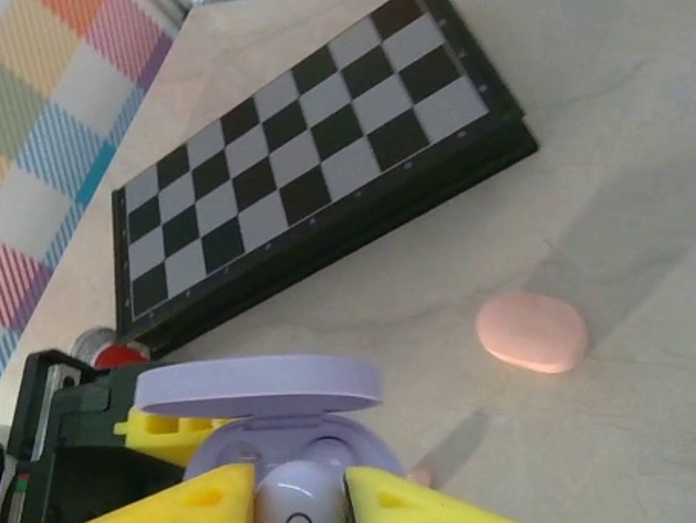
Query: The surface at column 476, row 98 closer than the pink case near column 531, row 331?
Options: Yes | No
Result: No
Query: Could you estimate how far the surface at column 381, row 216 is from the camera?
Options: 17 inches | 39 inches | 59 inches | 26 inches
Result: 17 inches
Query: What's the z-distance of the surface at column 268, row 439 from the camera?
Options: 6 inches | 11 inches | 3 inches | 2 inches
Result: 6 inches
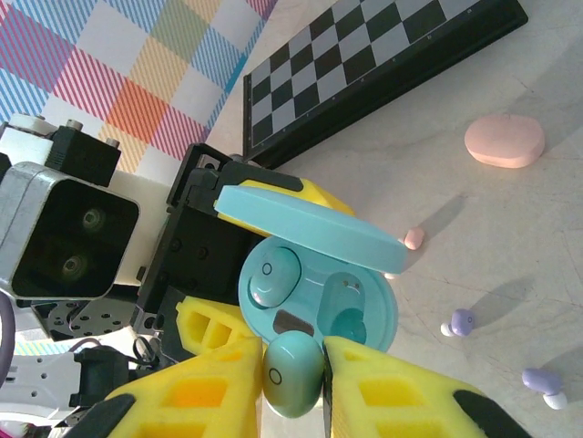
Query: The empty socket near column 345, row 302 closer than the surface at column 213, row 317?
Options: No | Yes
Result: Yes
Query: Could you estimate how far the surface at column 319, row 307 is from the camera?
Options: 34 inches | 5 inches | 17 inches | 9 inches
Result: 5 inches
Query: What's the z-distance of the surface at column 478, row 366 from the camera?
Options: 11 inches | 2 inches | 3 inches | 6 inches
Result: 11 inches
